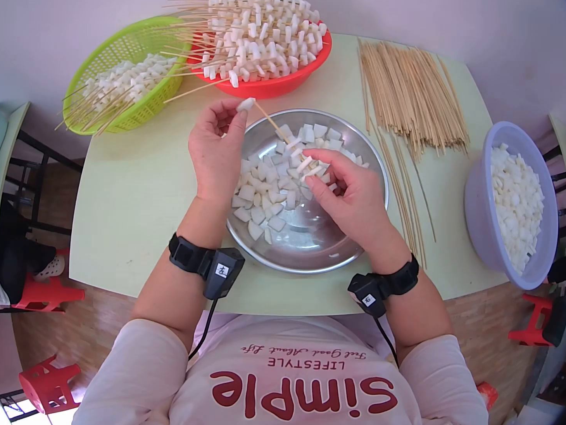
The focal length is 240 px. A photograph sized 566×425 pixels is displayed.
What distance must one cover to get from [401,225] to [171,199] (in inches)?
14.76

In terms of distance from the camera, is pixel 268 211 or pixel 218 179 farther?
pixel 268 211

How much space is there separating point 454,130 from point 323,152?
1.055ft

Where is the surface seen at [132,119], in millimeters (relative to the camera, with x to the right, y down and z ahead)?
(-262, -161, 330)

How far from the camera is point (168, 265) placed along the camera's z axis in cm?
26.9

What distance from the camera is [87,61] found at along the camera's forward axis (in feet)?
1.023

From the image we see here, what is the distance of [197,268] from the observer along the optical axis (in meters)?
0.277

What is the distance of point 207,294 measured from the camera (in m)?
0.277

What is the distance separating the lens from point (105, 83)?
29.4 cm

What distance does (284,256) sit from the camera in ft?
1.098

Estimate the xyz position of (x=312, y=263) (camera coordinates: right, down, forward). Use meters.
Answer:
(0.041, 0.071, 0.324)

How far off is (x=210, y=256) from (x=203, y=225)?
0.041m

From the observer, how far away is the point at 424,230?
13.86 inches

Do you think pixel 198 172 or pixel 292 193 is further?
pixel 292 193

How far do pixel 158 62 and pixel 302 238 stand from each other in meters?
0.421

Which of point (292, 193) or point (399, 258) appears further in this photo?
point (292, 193)

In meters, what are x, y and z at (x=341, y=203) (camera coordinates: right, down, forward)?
(0.065, -0.010, 0.260)

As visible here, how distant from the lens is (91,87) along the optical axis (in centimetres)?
33.4

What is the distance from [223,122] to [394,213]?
0.296 m

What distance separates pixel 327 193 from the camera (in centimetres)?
26.4

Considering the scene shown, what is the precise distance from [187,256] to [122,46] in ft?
1.745
